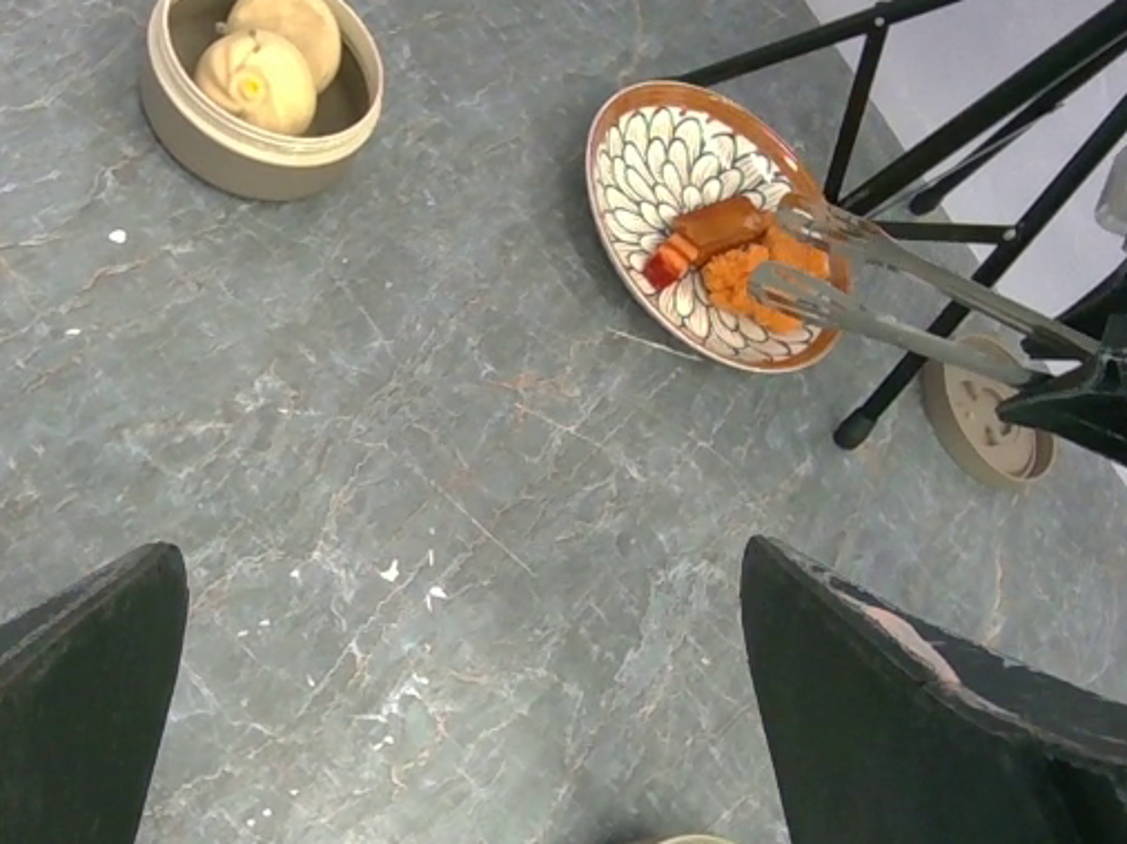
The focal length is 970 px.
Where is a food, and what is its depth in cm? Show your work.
Position in the image: (250, 72)
Endpoints: (210, 49), (316, 107)
Size in pixels = sqrt((316 - 210)^2 + (107 - 49)^2) = 121 px
Physical size ≈ 5.5 cm
Distance from the camera = focal length * physical size / size in pixels = 970 * 5.5 / 121 = 44.1 cm
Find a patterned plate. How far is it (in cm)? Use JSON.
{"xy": [682, 150], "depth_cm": 63.8}
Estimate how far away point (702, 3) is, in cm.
73.9
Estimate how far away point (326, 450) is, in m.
0.460
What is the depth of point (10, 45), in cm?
46.1
